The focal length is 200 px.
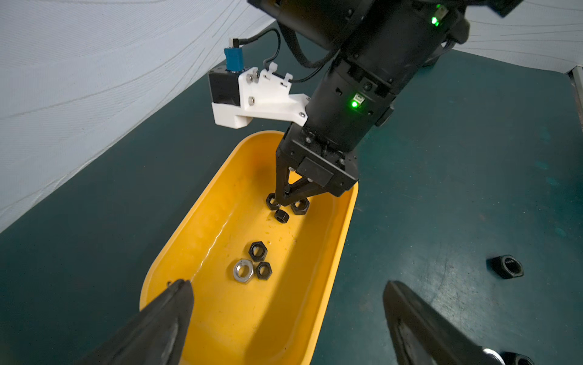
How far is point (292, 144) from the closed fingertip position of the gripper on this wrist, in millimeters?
102

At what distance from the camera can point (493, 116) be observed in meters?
0.395

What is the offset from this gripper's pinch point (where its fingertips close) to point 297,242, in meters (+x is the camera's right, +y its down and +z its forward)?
(0.012, 0.031, 0.173)

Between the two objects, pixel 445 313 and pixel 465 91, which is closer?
pixel 445 313

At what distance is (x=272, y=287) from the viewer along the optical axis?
241 millimetres

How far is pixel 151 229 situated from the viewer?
0.280 m

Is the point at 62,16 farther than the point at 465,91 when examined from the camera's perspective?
No

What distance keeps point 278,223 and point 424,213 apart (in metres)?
0.209

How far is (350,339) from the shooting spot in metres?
0.218

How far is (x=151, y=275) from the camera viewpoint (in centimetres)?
19.1

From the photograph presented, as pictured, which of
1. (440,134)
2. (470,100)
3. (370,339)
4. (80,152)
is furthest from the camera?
(470,100)

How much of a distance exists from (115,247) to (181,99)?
280 millimetres

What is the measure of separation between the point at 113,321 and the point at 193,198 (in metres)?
0.153

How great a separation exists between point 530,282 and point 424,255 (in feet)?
0.401

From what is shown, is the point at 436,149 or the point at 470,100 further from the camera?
the point at 470,100

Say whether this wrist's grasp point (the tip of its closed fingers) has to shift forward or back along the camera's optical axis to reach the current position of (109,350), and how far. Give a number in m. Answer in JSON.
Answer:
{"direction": "back", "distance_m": 0.038}

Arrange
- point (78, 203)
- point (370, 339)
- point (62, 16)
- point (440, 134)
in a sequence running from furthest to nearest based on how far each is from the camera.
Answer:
1. point (440, 134)
2. point (78, 203)
3. point (62, 16)
4. point (370, 339)

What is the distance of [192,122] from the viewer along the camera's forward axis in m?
0.386

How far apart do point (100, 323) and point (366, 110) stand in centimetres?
33.9

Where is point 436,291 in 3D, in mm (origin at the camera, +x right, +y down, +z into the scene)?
(176, 128, 241)

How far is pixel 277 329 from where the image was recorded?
0.723 ft

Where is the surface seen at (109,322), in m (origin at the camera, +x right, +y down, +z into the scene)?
(-0.198, 0.152, 0.226)

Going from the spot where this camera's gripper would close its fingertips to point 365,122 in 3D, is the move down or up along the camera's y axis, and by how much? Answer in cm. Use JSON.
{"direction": "up", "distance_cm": 9.0}

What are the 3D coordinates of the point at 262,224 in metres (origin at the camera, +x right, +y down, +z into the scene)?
(-0.035, 0.061, 0.282)

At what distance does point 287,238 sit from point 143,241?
19.2 centimetres

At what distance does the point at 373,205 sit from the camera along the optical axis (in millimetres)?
300

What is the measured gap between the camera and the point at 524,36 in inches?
18.55
